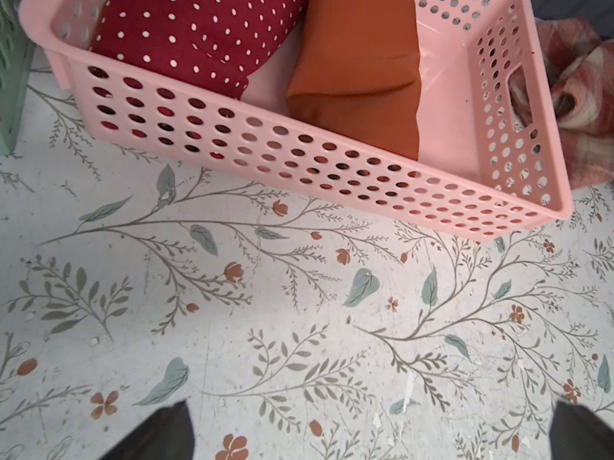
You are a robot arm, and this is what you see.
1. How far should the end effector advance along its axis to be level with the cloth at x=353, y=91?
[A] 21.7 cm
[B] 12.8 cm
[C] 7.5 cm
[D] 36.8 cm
[A] 21.7 cm
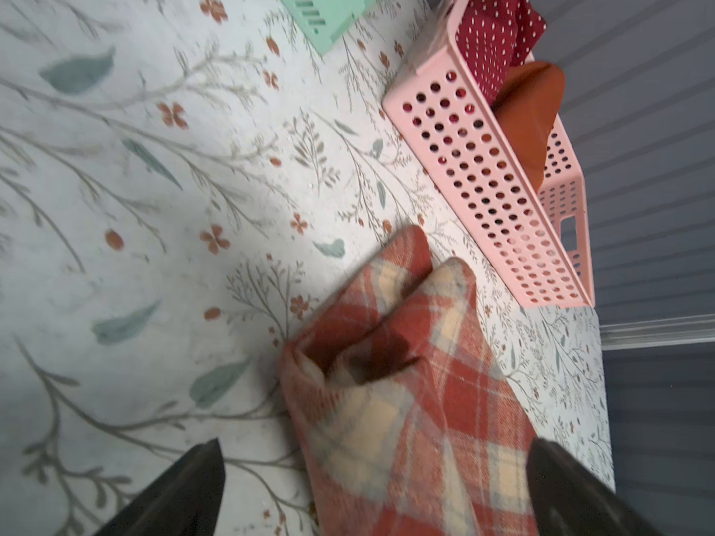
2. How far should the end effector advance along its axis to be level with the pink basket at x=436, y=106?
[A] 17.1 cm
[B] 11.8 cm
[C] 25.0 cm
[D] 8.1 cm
[C] 25.0 cm
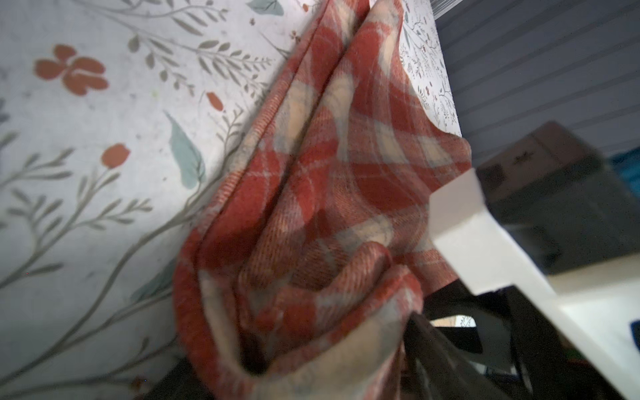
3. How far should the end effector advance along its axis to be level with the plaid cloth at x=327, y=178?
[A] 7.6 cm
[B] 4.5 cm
[A] 7.6 cm
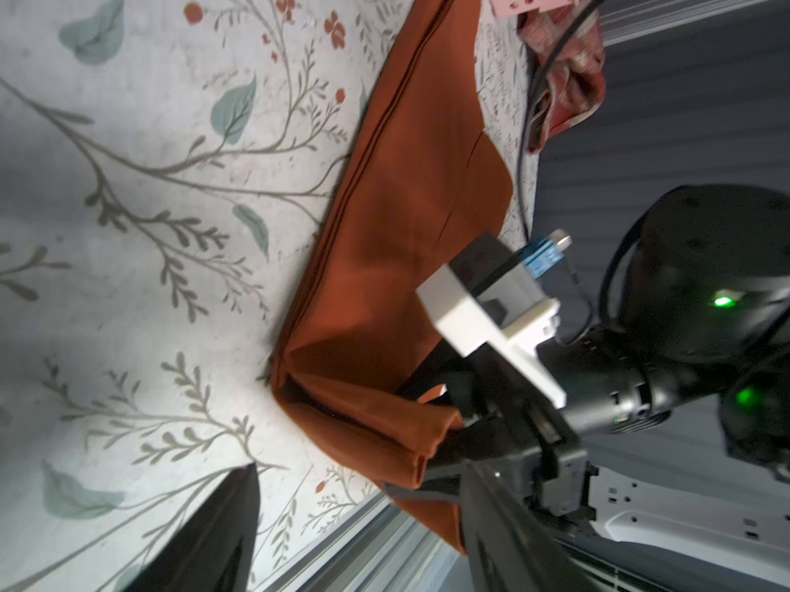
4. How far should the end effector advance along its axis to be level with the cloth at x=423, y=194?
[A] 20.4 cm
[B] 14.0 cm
[A] 20.4 cm
